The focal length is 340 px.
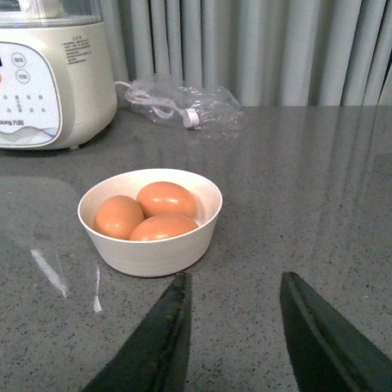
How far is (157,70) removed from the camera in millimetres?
699

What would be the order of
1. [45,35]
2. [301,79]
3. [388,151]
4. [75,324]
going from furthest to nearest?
[301,79]
[388,151]
[45,35]
[75,324]

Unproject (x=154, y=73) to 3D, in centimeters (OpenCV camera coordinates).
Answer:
(-8.3, -24.7, 69.9)

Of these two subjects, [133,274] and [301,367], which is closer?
[301,367]

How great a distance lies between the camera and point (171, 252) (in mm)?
247

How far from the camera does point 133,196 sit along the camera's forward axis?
0.33 meters

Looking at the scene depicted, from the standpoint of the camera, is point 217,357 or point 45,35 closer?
point 217,357

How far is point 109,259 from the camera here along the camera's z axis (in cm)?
26.3

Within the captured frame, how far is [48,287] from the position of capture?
26.3 centimetres

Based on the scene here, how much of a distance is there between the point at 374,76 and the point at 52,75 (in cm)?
60.4

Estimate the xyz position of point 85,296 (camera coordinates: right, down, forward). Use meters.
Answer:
(-0.082, 0.075, 0.254)

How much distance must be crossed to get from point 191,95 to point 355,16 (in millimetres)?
346

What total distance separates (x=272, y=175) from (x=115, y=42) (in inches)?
16.74

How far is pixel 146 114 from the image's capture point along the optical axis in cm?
64.1

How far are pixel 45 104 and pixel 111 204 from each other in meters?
0.23

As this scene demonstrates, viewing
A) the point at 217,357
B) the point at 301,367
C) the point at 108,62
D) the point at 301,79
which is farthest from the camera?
the point at 301,79

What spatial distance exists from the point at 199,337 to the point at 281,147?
35.7 cm

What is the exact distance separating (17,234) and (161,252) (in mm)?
167

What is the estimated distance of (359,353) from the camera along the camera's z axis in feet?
0.22

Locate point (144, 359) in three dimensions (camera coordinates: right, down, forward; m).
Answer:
(-0.010, 0.031, 0.065)

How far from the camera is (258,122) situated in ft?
2.03

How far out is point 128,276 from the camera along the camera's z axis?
0.27 meters

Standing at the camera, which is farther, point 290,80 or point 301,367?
point 290,80
